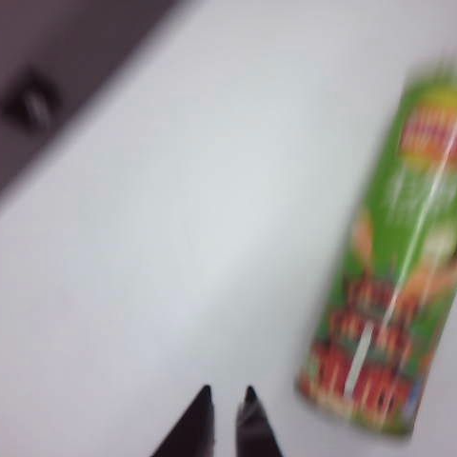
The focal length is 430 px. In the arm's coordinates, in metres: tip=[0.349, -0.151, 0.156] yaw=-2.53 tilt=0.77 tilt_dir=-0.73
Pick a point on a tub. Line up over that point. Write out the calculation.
Tub: pixel (413, 248)
Where the gripper would land: (308, 364)
Error right in the picture ~ 0.057 m
Error up in the picture ~ 0.062 m
Picture right, in the arm's axes = (cos(yaw), sin(yaw)) = (cos(-2.53), sin(-2.53)) = (-0.819, -0.574)
Picture up, in the arm's axes = (-sin(yaw), cos(yaw)) = (0.574, -0.819)
Move = error right * picture right + error up * picture up = 0.057 * (-0.819, -0.574) + 0.062 * (0.574, -0.819) = (-0.011, -0.083) m
Target = tip + move = (0.349, -0.151) + (-0.011, -0.083) = (0.338, -0.234) m
Length of the move = sqrt((-0.011)**2 + (-0.083)**2) = 0.084 m
Lined up to begin with (within 0.02 m)? 0.084 >= 0.02, so no
